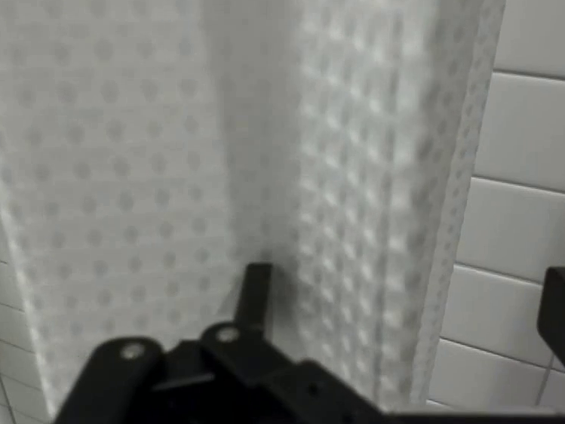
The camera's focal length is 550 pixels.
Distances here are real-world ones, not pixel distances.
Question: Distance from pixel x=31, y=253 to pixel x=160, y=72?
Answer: 5.7 centimeters

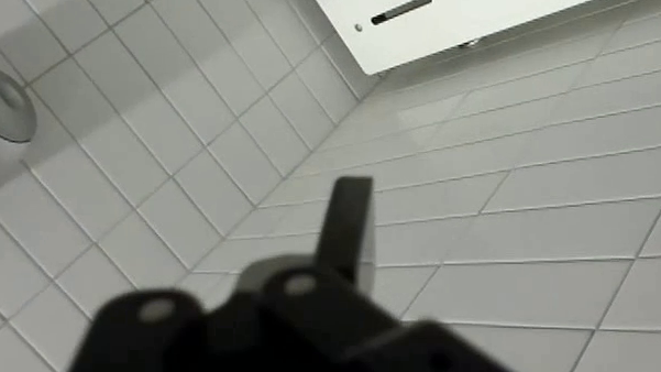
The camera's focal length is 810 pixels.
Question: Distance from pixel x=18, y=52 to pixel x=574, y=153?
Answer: 87.0 centimeters

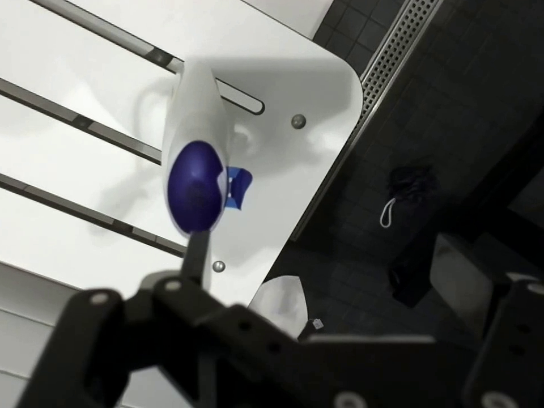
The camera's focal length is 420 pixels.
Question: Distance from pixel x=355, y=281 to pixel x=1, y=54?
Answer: 97.6 centimeters

